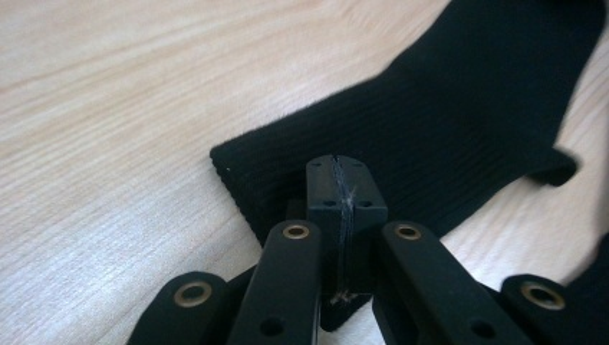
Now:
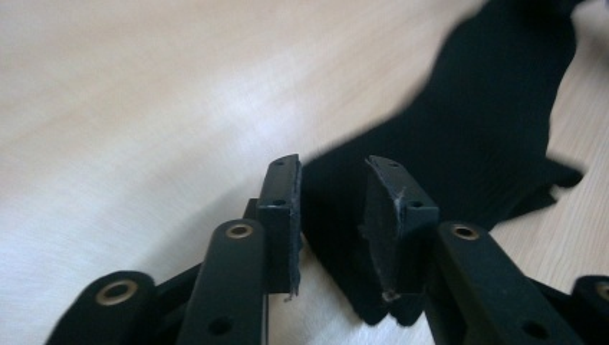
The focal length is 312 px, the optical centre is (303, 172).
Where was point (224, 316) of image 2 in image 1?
on the gripper
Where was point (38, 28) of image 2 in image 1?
[100, 145]
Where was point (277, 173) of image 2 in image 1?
on the gripper
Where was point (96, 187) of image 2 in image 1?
out of view
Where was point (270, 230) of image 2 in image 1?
on the gripper
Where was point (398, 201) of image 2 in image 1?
on the gripper
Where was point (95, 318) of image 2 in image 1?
on the gripper
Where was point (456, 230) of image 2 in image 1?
on the gripper
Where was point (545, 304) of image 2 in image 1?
on the gripper
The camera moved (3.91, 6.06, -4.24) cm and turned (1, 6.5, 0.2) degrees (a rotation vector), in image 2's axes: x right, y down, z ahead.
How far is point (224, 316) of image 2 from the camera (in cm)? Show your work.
Match in image 1: it moves with the camera, so can't triangulate
Depth by eye ≈ 5.1 cm
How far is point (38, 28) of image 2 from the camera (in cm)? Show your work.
Match in image 1: (100, 145)
Lens distortion: small
With the camera's turn undone = (100, 145) rotated by (-1, -6.5, -0.2) degrees = (46, 149)
Parallax in y = 149 - 28 = 121 px
Pixels from centre = 149 - 172 = -23 px
Depth = (focal length × move down - pixels from centre × move ahead) / parallax = (312 × 6.06 - (-23) × (-4.24)) / 121 = (1890.72 - 97.52) / 121 = 1793.2 / 121 = 14.8 cm
